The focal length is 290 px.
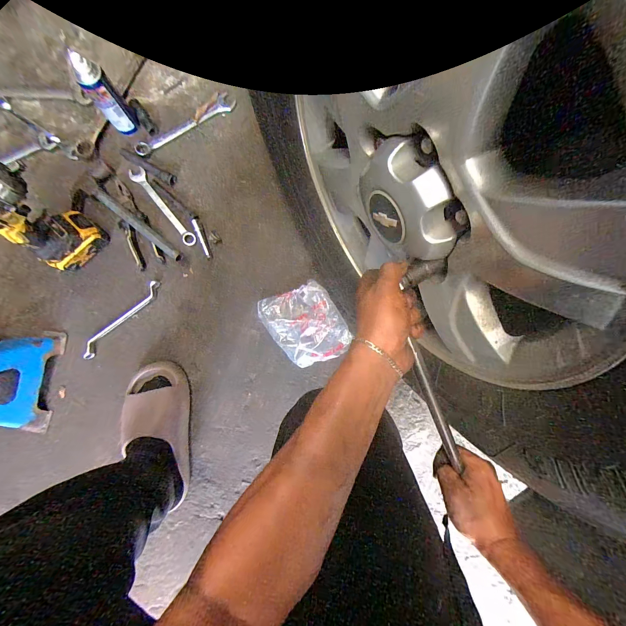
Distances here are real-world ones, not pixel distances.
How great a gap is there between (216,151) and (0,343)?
0.60 metres

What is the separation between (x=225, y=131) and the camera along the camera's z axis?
0.69 metres

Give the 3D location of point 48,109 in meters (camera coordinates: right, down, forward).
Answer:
(-0.614, -0.472, 0.671)

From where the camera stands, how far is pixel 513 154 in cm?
19.1

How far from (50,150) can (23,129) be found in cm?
10.9

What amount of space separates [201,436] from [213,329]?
0.23 meters

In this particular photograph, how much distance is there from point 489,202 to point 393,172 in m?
0.09

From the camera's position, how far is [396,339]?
0.26 m

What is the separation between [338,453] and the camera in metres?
0.25

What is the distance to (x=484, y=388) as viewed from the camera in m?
0.33

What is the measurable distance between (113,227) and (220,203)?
24.4 centimetres

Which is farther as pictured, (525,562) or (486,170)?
(525,562)

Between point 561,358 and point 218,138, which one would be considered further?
point 218,138

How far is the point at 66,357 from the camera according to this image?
593mm

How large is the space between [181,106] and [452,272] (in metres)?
0.75

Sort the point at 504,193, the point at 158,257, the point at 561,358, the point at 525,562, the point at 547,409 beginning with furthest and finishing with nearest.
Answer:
the point at 158,257 → the point at 525,562 → the point at 547,409 → the point at 561,358 → the point at 504,193

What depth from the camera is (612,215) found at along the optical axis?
0.534 feet

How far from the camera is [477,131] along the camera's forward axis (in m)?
0.20

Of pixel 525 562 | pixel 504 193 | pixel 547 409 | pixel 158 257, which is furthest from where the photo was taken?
pixel 158 257

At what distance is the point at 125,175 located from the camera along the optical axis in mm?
654

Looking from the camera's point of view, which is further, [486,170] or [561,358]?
[561,358]

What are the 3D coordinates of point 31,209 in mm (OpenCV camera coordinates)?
(-482, -178, 496)

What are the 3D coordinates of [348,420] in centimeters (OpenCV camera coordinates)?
(3.1, 9.4, 25.3)
